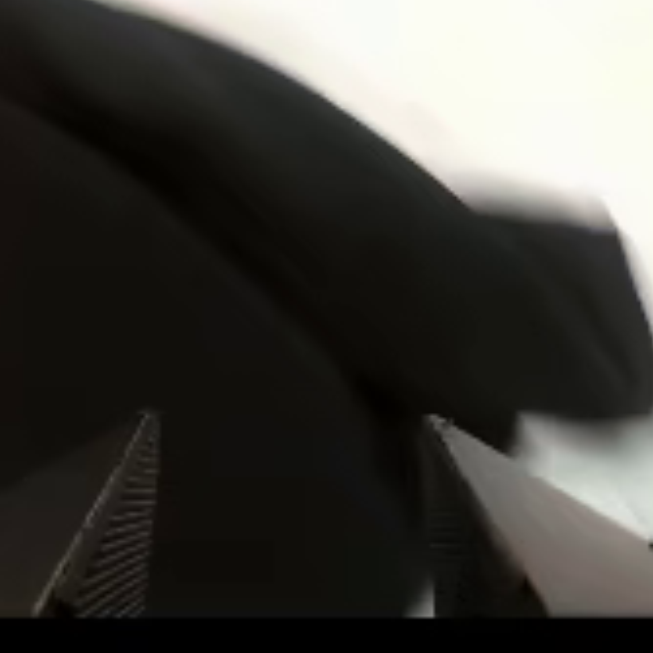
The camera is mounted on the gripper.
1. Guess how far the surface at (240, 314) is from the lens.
304 mm or so.
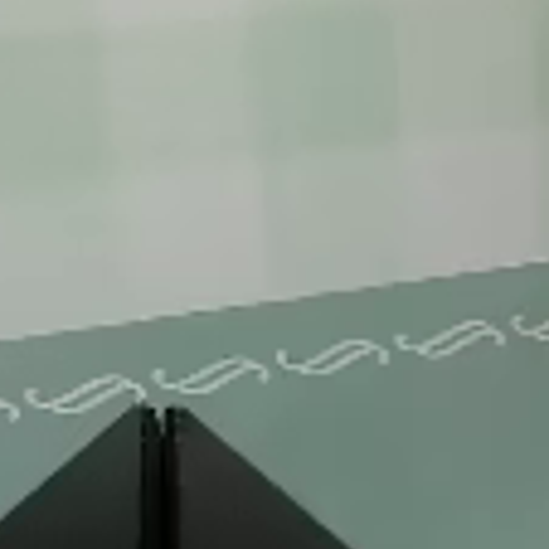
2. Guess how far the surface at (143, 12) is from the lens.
299 mm or so.
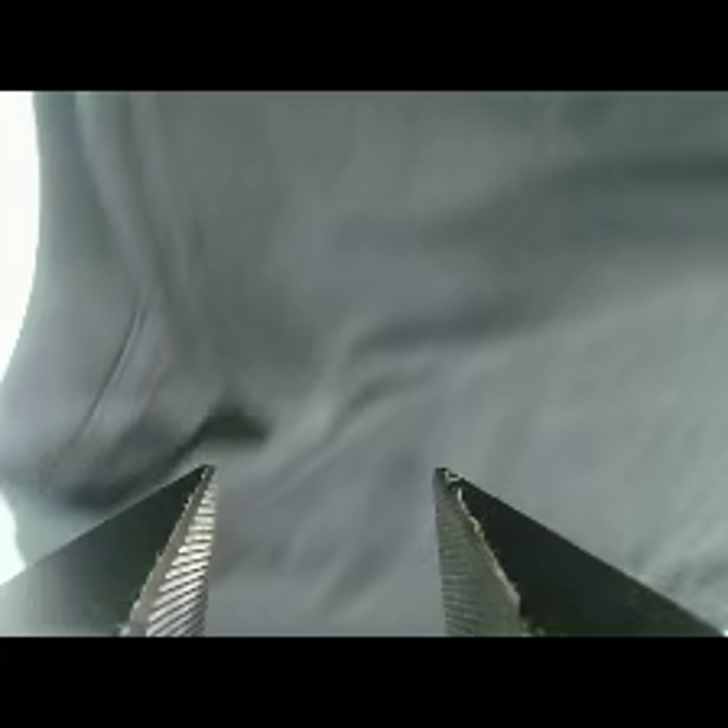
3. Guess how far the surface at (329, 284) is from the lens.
193 mm or so.
